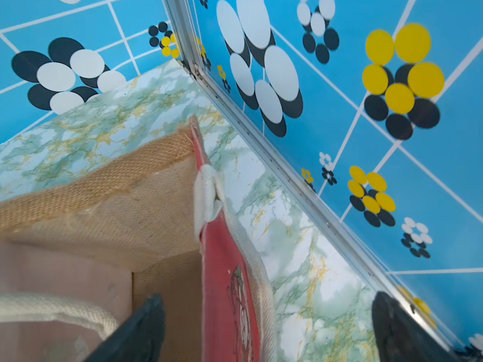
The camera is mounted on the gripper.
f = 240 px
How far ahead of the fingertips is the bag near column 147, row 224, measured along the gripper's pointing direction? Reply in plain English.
Along the gripper's pointing direction, the bag near column 147, row 224 lies ahead of the fingertips by 13.7 centimeters.
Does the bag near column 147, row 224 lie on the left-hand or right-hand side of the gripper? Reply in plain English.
To center on the bag near column 147, row 224, the arm must translate left.
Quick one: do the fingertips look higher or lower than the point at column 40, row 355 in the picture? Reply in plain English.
The fingertips are higher in the picture.
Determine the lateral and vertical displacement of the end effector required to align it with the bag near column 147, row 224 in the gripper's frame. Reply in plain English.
The sideways and vertical offset from the gripper's axis to the bag near column 147, row 224 is 11.7 centimeters left and 7.1 centimeters down.
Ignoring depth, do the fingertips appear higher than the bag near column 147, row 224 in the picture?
No.
